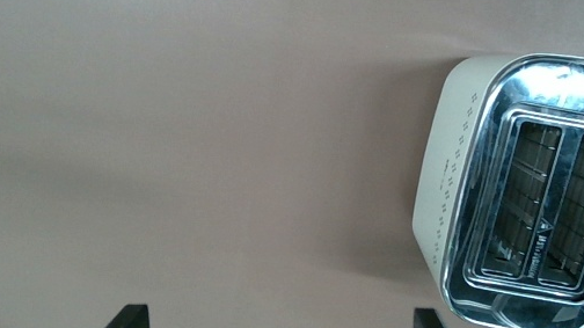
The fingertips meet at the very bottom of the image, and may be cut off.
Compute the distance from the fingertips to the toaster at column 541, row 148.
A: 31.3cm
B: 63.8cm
A: 31.3cm

